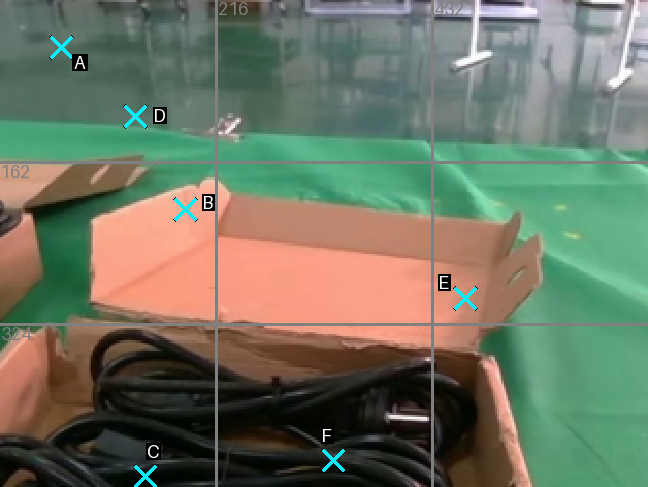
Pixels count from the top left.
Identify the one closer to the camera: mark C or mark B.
mark C
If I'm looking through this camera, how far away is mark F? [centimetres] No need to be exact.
27
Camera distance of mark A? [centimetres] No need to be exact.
426
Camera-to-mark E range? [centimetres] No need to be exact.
44
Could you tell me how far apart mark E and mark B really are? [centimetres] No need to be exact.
22
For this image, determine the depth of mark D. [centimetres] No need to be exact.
318
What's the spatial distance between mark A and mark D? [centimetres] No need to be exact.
146
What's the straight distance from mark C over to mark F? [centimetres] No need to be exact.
9
